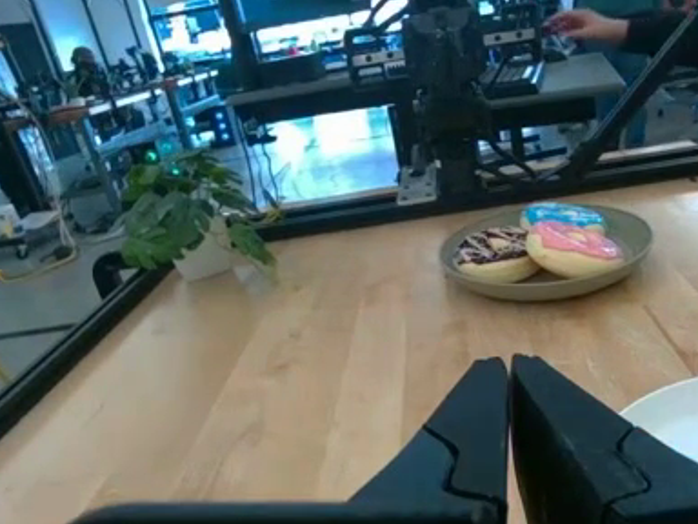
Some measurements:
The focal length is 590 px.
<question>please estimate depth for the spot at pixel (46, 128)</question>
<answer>~373.6 cm</answer>
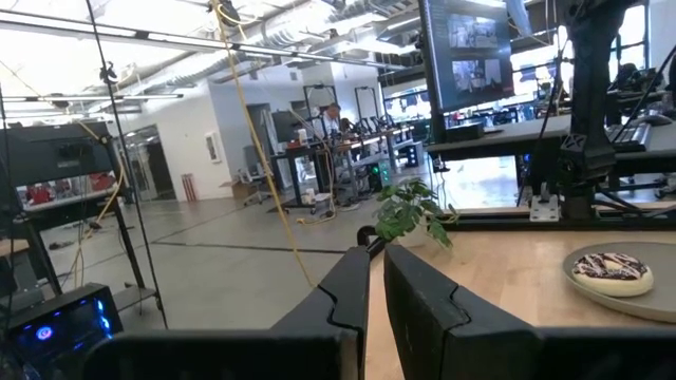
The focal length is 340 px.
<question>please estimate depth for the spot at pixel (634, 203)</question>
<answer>~63.6 cm</answer>
